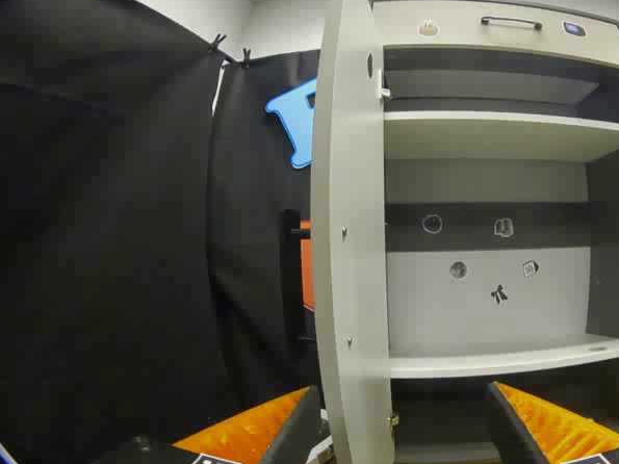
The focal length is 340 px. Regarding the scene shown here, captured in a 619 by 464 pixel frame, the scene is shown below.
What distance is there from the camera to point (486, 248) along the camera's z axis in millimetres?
619

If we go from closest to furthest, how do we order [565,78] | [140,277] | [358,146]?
[358,146] → [565,78] → [140,277]

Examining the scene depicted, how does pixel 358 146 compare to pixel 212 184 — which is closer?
pixel 358 146

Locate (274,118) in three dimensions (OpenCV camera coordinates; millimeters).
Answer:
(-126, -385, 960)

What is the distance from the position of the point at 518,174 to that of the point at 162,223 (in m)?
0.87

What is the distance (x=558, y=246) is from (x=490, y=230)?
0.17 metres

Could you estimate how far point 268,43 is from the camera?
45.92 inches

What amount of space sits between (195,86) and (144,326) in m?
0.74

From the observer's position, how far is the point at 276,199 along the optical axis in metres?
0.94

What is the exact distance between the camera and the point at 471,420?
49.3 cm

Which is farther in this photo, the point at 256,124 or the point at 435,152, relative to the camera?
the point at 256,124

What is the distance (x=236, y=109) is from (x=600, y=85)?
38.71 inches

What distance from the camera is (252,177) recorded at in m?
0.95

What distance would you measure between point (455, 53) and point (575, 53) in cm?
22.1

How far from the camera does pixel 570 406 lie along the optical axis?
428 millimetres

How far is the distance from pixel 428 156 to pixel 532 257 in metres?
0.34

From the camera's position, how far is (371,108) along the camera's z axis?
34.8 cm

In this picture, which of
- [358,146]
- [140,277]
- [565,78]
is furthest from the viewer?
[140,277]

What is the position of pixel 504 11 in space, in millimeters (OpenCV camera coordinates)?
(293, -459, 392)

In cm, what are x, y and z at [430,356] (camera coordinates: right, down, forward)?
(20.5, 25.6, 52.9)

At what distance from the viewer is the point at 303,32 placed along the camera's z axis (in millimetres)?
1151

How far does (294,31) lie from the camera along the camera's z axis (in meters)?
1.17

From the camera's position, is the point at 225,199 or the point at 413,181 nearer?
the point at 413,181
